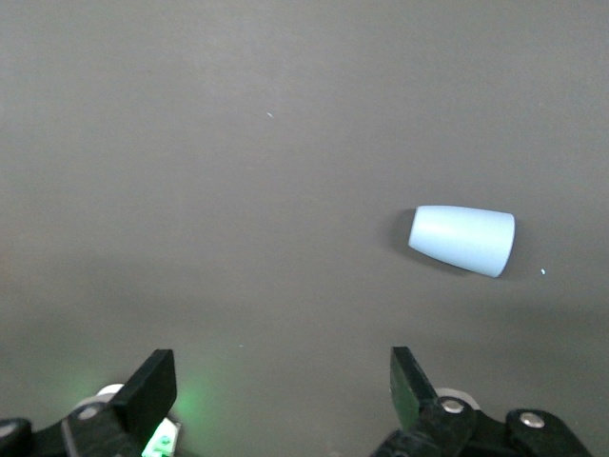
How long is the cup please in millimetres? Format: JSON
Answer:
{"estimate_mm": 110}
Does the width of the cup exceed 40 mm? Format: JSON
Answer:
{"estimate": true}
